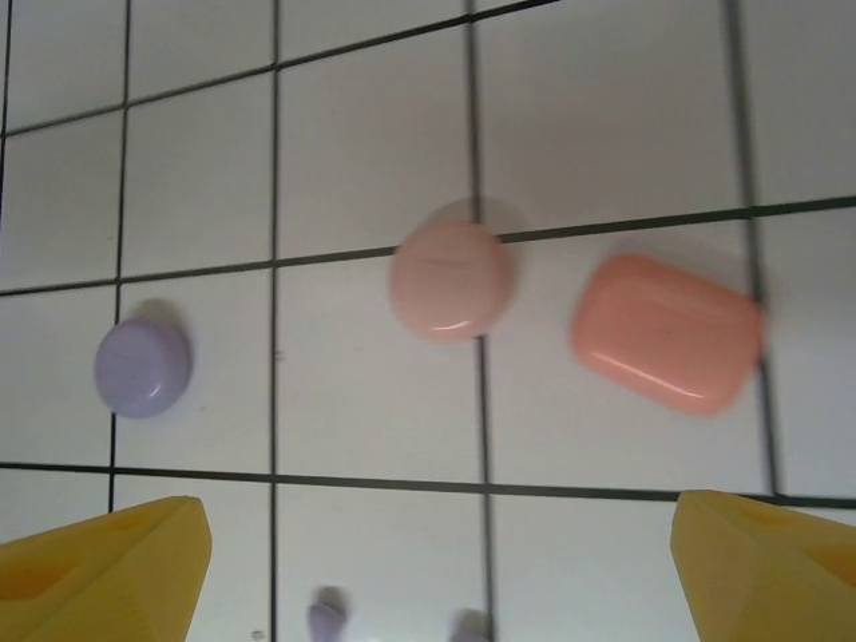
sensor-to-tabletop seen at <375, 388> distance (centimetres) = 22.9
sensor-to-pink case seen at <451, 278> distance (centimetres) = 20.1
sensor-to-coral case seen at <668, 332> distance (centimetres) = 17.3
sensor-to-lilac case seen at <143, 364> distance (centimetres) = 25.1
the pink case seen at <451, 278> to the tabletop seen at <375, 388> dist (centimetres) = 6.2
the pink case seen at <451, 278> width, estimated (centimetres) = 4.8
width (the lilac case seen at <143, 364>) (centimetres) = 4.7
